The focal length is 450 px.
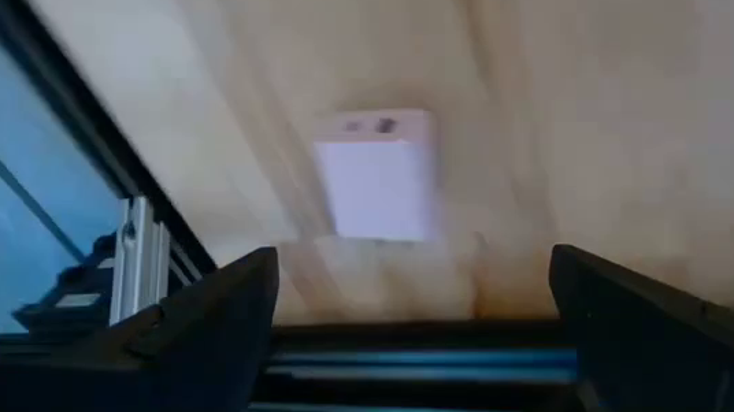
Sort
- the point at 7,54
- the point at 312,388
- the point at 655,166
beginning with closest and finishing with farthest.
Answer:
the point at 655,166 → the point at 7,54 → the point at 312,388

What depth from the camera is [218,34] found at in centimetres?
17.4

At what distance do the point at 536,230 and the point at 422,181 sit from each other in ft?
0.199

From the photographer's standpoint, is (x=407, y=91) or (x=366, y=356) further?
(x=366, y=356)

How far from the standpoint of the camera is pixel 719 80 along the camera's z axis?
0.135m

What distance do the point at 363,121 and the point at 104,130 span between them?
136 millimetres

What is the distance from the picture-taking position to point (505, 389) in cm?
23.5

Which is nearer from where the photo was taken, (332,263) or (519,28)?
(519,28)

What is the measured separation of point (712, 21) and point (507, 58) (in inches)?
2.33

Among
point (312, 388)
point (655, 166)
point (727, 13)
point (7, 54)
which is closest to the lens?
point (727, 13)

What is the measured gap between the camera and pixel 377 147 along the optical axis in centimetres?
15.7

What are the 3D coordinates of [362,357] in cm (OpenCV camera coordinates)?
(-0.3, 8.6, 25.5)

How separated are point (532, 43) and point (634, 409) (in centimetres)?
11.2

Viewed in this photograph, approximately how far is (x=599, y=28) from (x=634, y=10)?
10 mm

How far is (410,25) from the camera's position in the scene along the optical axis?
0.496 feet

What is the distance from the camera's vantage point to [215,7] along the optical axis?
0.167m

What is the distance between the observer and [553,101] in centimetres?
15.4

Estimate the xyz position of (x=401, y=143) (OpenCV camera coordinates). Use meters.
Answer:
(0.012, -0.022, 0.155)

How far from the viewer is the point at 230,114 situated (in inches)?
7.72

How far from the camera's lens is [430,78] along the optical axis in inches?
6.34

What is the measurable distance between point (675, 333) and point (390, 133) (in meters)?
0.110

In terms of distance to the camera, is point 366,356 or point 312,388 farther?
point 312,388

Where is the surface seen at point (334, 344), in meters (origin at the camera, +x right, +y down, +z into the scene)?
(-0.019, 0.081, 0.265)
